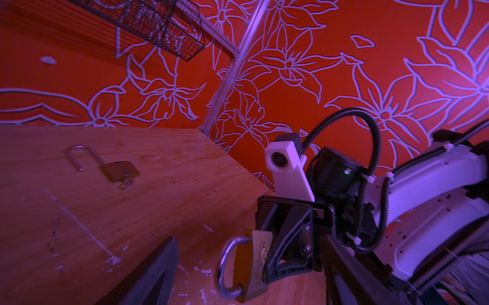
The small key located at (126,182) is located 38.1 centimetres from the end effector's fingertips.
